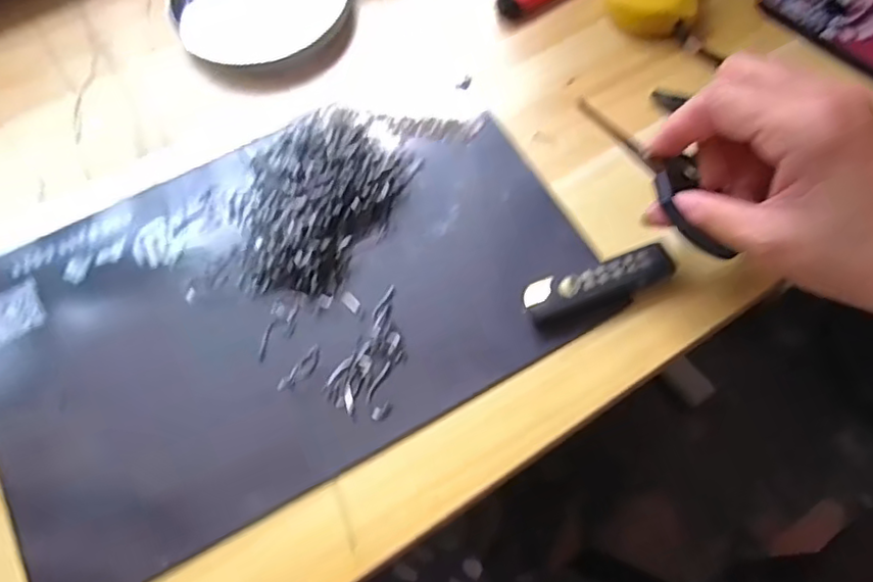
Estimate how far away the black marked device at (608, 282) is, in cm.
33.1
